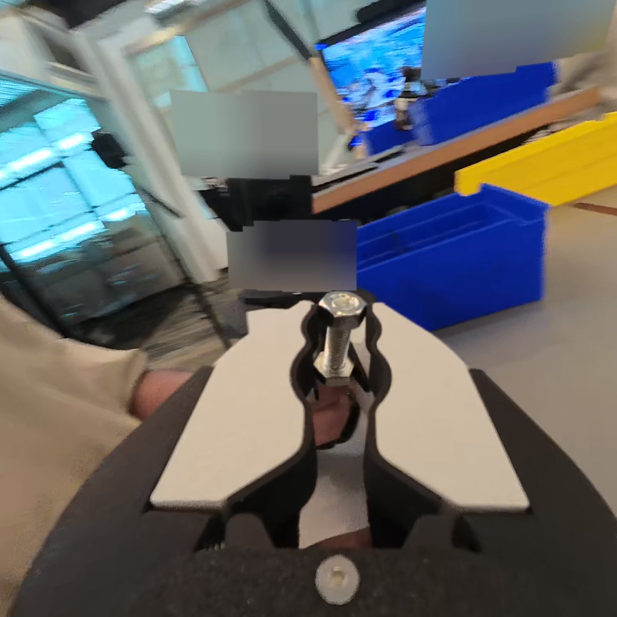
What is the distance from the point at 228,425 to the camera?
78mm

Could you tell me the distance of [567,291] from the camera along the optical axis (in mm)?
365

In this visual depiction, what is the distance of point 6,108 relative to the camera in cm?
411.1

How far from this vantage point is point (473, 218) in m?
0.522

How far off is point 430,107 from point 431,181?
18.2 cm

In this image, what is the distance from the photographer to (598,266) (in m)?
0.386

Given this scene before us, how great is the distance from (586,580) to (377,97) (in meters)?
4.171

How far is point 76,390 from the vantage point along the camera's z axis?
0.363 metres

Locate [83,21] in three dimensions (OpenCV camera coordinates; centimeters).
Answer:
(-220.9, -284.2, 405.6)

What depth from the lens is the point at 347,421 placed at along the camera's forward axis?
262mm

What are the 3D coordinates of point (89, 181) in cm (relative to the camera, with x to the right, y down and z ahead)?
(-249.8, -143.9, 456.7)

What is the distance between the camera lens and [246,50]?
4563 mm

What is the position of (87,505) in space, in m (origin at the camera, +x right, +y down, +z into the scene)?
(-0.038, 0.035, 0.064)

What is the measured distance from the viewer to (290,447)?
7.1 cm

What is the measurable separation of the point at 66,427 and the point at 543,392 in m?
0.396

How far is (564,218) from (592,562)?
642 mm
